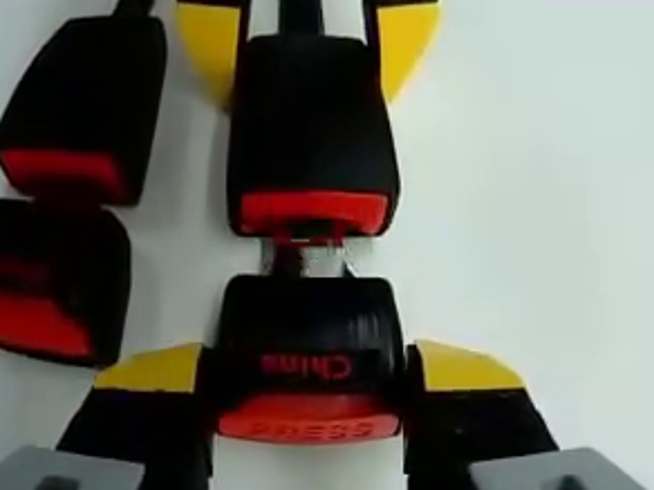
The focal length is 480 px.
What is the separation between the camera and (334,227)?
0.464 feet

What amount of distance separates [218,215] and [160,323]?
0.041m

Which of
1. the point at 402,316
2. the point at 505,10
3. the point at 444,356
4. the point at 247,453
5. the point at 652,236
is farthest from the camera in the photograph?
the point at 505,10

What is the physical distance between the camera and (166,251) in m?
0.151

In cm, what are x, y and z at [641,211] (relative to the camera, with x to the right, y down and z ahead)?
(14.3, -0.8, 18.3)

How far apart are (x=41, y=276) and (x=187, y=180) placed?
6.6 centimetres

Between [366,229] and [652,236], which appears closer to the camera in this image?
[366,229]

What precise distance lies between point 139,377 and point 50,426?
0.200 ft

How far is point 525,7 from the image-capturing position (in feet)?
0.729

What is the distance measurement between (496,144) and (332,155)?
0.086 meters

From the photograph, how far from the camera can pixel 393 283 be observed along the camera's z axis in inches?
6.16

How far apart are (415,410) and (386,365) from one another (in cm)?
2.6

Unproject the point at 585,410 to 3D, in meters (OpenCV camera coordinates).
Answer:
(0.092, 0.063, 0.146)

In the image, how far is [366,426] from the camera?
0.397ft

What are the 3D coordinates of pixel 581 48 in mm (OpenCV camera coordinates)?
(142, -100, 218)

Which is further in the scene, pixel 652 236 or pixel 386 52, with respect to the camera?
pixel 652 236

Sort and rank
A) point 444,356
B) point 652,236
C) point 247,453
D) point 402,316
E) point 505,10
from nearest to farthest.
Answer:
point 444,356 → point 247,453 → point 402,316 → point 652,236 → point 505,10

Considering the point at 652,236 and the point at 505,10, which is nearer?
the point at 652,236

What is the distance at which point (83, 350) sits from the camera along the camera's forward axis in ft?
0.375

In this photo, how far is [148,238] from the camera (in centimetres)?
15.1

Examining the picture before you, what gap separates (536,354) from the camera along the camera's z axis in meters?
0.153

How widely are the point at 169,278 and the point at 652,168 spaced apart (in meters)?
0.221

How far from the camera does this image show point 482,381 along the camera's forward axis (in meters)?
0.097
